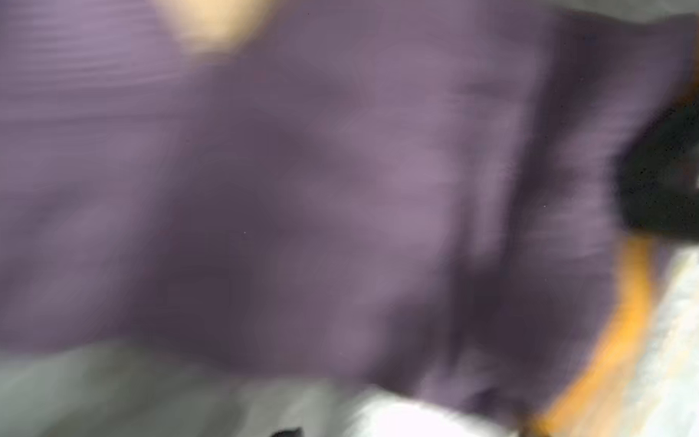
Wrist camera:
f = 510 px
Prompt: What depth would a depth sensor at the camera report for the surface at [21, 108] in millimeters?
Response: Relative to the camera, the surface at [21, 108] sits at a depth of 101 mm.

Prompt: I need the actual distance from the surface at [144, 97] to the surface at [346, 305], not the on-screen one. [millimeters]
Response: The surface at [144, 97] and the surface at [346, 305] sit about 60 mm from each other.

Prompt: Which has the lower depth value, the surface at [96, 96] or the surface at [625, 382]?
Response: Of the surface at [96, 96] and the surface at [625, 382], the camera is closer to the surface at [96, 96].

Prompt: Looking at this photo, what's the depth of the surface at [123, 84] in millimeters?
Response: The distance from the camera to the surface at [123, 84] is 104 mm.

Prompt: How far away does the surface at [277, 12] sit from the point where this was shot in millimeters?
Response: The surface at [277, 12] sits 109 mm from the camera.

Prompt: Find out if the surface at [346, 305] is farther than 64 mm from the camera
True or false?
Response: true

